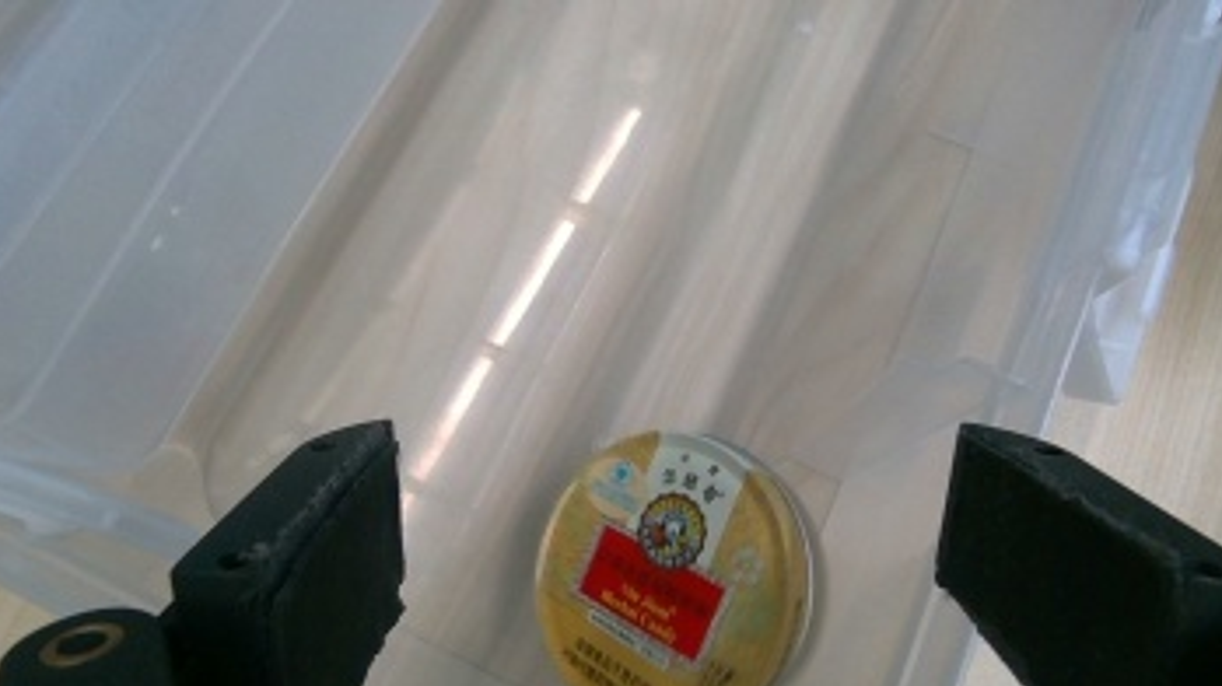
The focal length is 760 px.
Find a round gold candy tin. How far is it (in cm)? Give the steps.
Pixel: (674, 554)
Opposite edges: (569, 685), (775, 479)
Apparent size = sqrt((775 - 569)^2 + (685 - 479)^2) = 291 px
True size: about 7.3 cm
Distance = focal length * true size / apparent size = 760 * 7.3 / 291 = 19.1 cm
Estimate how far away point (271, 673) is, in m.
0.07
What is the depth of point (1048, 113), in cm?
25.5
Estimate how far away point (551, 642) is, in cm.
19.0
